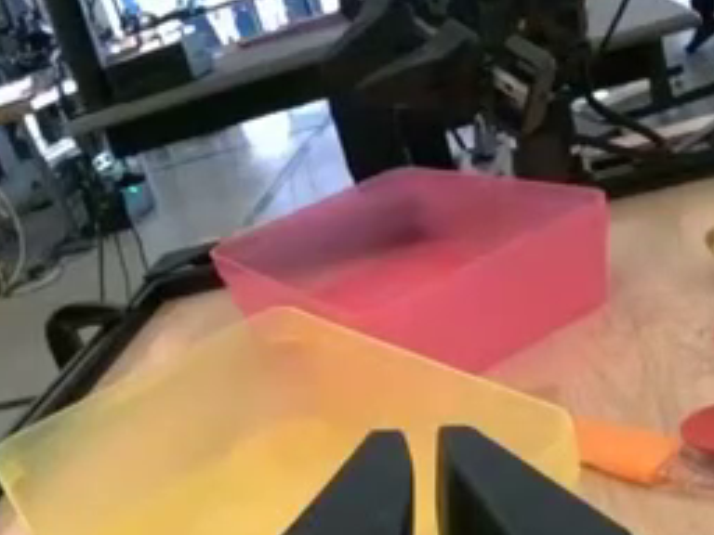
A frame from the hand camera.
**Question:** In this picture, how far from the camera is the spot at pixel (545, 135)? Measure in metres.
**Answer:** 0.748 m

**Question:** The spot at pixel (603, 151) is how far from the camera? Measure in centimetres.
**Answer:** 78.1 cm

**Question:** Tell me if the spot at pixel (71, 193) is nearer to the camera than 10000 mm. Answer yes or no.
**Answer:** yes

